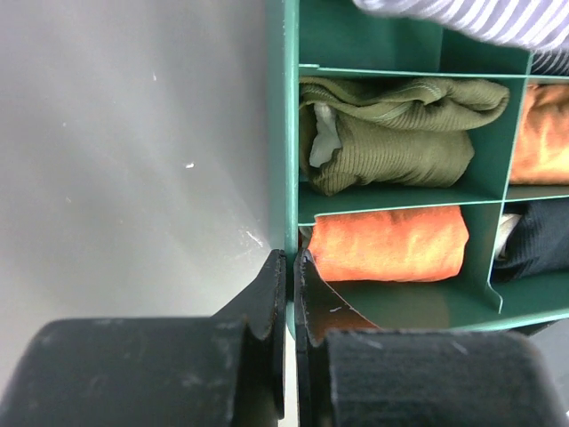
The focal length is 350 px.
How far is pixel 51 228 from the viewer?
19.1 centimetres

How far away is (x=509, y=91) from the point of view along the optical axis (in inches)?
6.47

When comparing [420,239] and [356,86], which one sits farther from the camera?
[420,239]

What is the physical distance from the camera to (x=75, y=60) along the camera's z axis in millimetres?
170

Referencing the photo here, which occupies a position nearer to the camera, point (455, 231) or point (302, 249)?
point (302, 249)

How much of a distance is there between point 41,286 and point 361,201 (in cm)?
18.7

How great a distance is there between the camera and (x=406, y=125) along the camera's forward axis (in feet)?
0.509

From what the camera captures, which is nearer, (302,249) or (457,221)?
(302,249)

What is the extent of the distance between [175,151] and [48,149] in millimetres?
64

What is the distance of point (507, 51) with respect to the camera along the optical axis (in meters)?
0.166

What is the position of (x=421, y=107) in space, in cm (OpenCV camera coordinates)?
(5.9, -4.7, 15.3)

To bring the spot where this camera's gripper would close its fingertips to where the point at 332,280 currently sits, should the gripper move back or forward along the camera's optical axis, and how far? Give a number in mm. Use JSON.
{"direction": "forward", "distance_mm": 29}

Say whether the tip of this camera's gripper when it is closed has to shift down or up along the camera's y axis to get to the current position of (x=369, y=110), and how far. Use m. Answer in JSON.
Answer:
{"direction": "up", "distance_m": 0.064}

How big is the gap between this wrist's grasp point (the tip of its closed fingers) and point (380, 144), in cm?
6.6

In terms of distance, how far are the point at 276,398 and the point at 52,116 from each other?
0.182 meters

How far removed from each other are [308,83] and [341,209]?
0.057 m

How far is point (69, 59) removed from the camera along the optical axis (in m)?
0.169

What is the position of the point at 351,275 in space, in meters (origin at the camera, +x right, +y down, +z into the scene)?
(0.031, 0.031, 0.174)

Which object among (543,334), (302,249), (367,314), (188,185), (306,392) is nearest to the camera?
(306,392)

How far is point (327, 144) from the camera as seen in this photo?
0.539 ft

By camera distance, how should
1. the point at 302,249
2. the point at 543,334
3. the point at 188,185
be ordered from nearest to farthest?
the point at 302,249 → the point at 188,185 → the point at 543,334

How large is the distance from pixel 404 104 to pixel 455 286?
0.110 m

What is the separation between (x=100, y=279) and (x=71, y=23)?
0.137 meters

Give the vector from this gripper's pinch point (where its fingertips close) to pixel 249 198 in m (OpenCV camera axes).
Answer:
(-0.025, -0.028, 0.064)

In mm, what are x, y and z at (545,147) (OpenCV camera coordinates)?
(140, -36, 187)

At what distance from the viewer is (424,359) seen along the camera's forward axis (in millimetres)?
32

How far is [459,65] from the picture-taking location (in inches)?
7.60
